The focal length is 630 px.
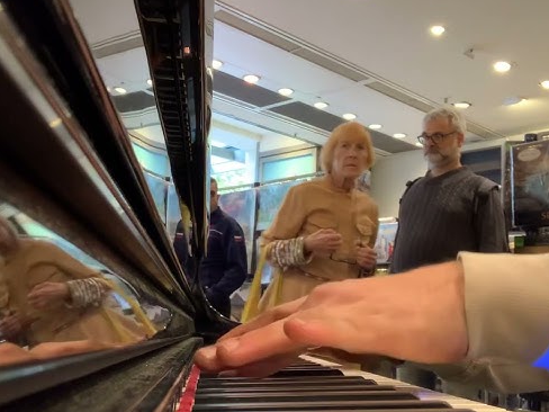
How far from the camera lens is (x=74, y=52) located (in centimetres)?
35

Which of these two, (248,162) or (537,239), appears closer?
(537,239)

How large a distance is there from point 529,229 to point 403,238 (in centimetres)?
105

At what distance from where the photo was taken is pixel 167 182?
898 millimetres

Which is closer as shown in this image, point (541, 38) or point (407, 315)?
point (407, 315)

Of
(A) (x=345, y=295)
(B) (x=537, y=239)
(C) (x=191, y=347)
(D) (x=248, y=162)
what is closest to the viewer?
(A) (x=345, y=295)

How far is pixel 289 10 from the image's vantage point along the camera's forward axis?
4.34m

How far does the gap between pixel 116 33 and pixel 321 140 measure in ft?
23.4

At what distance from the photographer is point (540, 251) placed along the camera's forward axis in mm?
2806

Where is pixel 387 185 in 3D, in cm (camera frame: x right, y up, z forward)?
(140, 26, 798)

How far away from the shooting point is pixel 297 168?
7.89m

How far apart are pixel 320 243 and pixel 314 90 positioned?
4.06 metres

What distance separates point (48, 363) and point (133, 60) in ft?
0.90

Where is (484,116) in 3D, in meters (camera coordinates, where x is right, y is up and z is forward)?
(2.07, 0.88, 6.39)

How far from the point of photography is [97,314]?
1.49 ft

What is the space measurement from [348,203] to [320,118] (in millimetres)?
4634

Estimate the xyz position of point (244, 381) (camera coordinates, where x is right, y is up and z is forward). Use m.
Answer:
(-0.03, -0.19, 0.68)

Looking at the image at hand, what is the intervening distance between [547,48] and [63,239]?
5042 millimetres

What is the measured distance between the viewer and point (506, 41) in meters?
4.71

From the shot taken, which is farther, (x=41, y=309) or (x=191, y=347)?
(x=191, y=347)

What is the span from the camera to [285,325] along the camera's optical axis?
1.83 feet

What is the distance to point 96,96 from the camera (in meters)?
0.40

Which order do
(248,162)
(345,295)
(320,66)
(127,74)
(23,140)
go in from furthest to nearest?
(248,162) → (320,66) → (345,295) → (127,74) → (23,140)
